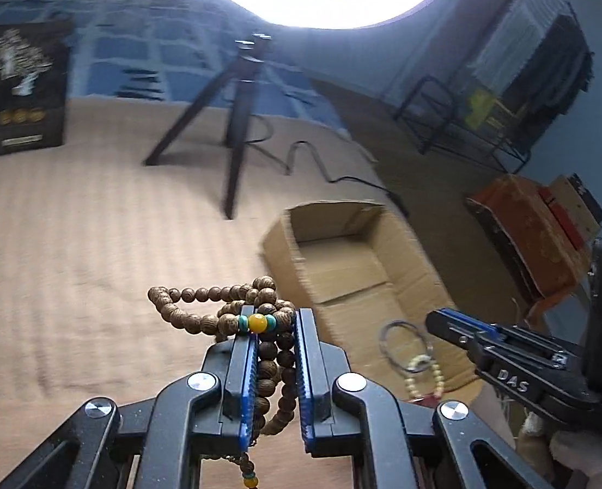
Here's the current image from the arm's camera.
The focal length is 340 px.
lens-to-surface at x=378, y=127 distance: 172.3 centimetres
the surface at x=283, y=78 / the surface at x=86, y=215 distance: 61.3 centimetres
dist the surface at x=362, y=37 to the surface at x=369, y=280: 174.4 centimetres
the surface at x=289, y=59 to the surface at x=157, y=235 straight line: 78.3 centimetres
